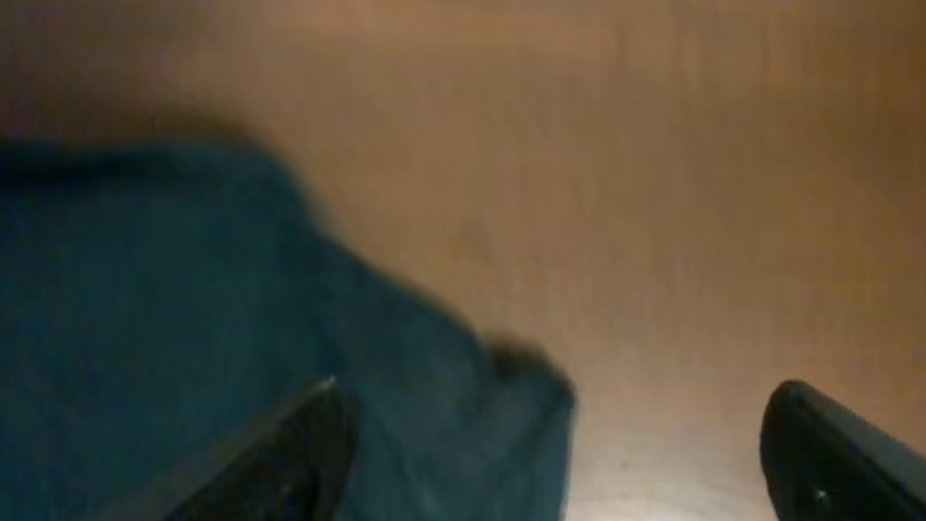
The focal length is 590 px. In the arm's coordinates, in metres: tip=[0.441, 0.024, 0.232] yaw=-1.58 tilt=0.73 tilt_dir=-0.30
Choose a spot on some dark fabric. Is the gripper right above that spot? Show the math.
Dark fabric: pixel (174, 301)
Going straight down, the gripper lands at: (446, 400)
Gap right in the picture ≈ -0.139 m
Gap up in the picture ≈ 0.048 m
Picture right, in the arm's axes = (cos(yaw), sin(yaw)) = (cos(-1.58), sin(-1.58)) = (-0.009, -1.000)
Picture up, in the arm's axes = (-sin(yaw), cos(yaw)) = (1.000, -0.009)
Move = gap right × picture right + gap up × picture up = -0.139 × (-0.009, -1.000) + 0.048 × (1.000, -0.009) = (0.049, 0.139) m
Goal = tip + move = (0.441, 0.024) + (0.049, 0.139) = (0.490, 0.163) m
Distance to move = √(0.049² + 0.139²) = 0.147 m
Lined up (within 0.02 m)? 0.147 ≥ 0.02, so no
